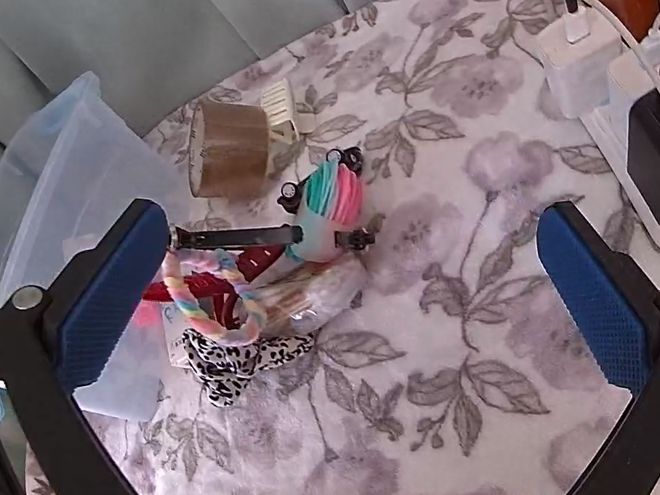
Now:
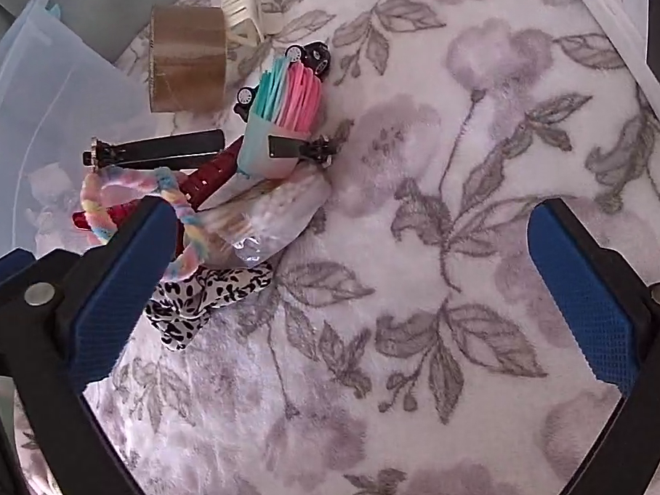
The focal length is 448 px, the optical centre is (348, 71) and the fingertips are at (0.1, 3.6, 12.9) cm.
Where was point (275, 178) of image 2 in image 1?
[317, 262]
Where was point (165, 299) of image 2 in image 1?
[223, 361]
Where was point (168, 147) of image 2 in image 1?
[240, 237]
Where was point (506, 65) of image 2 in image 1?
[516, 171]
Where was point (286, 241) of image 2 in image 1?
[333, 314]
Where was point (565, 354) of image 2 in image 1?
[565, 394]
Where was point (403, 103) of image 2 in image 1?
[428, 201]
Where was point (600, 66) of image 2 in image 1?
[591, 171]
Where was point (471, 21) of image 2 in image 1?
[486, 133]
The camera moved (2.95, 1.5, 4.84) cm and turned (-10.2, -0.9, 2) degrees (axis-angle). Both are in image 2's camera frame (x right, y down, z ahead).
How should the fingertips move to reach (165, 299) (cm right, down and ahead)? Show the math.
In image 1: (223, 361)
Lens distortion: too large to triangulate
Depth ~ 20.0 cm
Right of the camera ~ -9.7 cm
Down from the camera ~ 12.1 cm
Offset = (right, down, depth) - fingertips = (-9.7, 12.1, 20.0) - (0.1, 3.6, 12.9) = (-9.8, 8.5, 7.1) cm
Would closing now pinch that exact spot? no
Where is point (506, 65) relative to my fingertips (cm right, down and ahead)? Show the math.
In image 1: (516, 171)
Lens distortion: too large to triangulate
Depth ~ 22.3 cm
Right of the camera ~ 8.3 cm
Down from the camera ~ -0.3 cm
Offset = (right, down, depth) - fingertips = (8.3, -0.3, 22.3) - (0.1, 3.6, 12.9) = (8.2, -3.9, 9.4) cm
Would closing now pinch that exact spot? no
